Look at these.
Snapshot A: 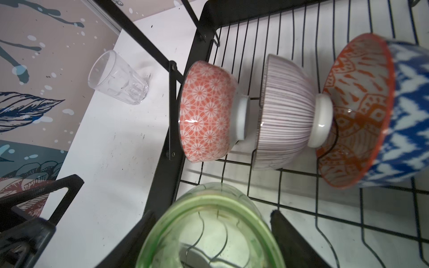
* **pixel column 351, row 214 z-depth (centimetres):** 14.7
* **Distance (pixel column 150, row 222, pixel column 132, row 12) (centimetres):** 67.0
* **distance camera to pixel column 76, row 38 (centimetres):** 48.0
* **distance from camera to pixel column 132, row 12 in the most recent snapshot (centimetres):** 52.5
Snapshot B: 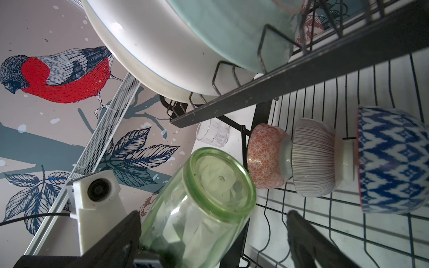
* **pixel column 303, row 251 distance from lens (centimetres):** 7.9
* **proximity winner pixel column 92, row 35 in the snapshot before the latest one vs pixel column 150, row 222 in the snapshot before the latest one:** pixel column 150, row 222 in the snapshot before the latest one
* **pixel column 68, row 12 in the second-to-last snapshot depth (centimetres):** 45.9
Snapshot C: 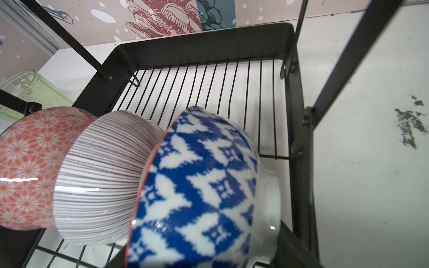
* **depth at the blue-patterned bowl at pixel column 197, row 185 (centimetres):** 5.8
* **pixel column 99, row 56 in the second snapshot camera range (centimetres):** 58.9
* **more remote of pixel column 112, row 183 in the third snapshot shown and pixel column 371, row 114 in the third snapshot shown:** pixel column 371, row 114 in the third snapshot shown
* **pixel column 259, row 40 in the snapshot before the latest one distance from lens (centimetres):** 9.4
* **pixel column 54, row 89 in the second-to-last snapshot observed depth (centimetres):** 51.4
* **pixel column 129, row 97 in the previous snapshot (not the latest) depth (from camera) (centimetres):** 59.4
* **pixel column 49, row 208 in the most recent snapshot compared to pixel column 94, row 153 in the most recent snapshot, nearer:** pixel column 94, row 153 in the most recent snapshot
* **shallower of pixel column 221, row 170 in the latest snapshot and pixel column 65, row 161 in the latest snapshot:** pixel column 221, row 170 in the latest snapshot
